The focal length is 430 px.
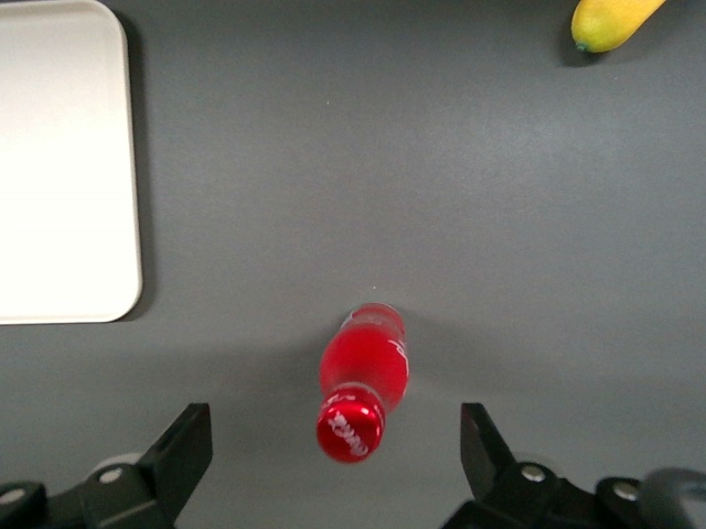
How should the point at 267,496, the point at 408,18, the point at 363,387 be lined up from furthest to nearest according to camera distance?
the point at 267,496
the point at 408,18
the point at 363,387

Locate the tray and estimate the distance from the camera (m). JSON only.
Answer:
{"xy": [55, 165], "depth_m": 0.347}

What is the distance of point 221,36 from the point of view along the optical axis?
1.105 ft

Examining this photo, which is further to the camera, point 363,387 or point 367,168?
point 367,168

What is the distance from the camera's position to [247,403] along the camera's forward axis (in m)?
0.350

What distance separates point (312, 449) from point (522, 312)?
0.202m

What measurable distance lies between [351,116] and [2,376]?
1.208 ft

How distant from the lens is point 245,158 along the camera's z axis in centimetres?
34.0

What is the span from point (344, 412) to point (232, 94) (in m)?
0.278

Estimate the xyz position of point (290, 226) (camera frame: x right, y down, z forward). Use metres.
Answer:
(-0.054, -0.031, 0.341)

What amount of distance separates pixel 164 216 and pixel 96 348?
12.7cm

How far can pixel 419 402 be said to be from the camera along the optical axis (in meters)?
0.341

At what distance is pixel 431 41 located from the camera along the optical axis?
0.327m

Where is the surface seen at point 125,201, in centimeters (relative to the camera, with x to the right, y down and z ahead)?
(-19.0, -5.2, 34.5)

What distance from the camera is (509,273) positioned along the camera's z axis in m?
0.332

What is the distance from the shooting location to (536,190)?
1.074 ft

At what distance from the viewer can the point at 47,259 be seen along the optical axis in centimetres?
35.1

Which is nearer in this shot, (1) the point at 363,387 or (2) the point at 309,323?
(1) the point at 363,387
